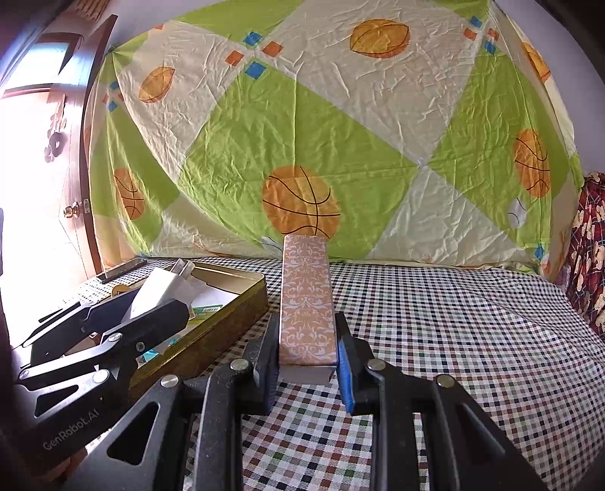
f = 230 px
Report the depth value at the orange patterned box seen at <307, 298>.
0.11 m.
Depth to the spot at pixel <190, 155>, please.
0.44 m.
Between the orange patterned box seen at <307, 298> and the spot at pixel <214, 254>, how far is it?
0.50 m.
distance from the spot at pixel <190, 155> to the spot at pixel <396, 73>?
0.47 m.
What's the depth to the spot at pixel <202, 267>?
0.39 m.
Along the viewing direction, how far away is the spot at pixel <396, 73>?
0.31 m.
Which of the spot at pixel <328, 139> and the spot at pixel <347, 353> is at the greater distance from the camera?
The spot at pixel <328, 139>.
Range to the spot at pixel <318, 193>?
0.42 m.
